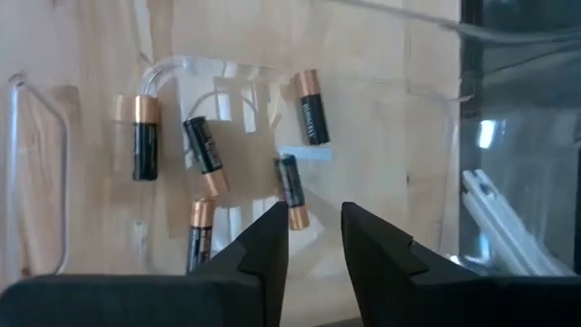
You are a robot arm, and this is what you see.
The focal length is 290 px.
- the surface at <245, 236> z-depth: 7.6 centimeters
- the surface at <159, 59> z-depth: 18.4 centimeters
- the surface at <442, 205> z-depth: 25.1 centimeters
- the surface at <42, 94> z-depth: 17.0 centimeters
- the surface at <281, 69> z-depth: 20.5 centimeters
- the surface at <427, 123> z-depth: 24.0 centimeters
